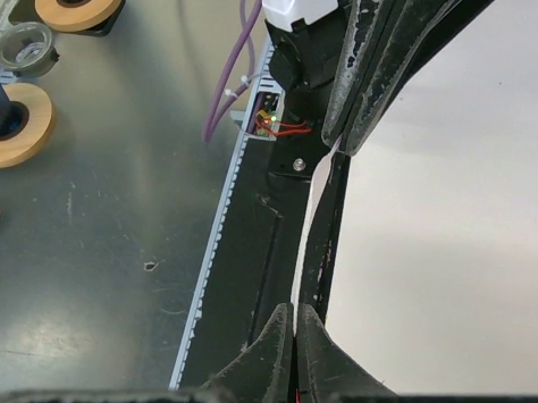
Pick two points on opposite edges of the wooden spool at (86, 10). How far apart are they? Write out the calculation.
Actual size: about 10.6 cm
Edge pixels: (36, 10), (115, 10)
Size in the image = 115 - 36 = 79 px
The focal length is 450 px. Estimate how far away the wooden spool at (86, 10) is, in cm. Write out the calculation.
Distance from the camera = focal length * actual size / size in the image = 450 * 10.6 / 79 = 60.4 cm
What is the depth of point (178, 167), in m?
0.526
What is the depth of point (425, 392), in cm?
41.5
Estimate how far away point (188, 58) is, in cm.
58.7
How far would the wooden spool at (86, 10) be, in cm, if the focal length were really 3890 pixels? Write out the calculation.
Distance from the camera = focal length * actual size / size in the image = 3890 * 10.6 / 79 = 521.9 cm
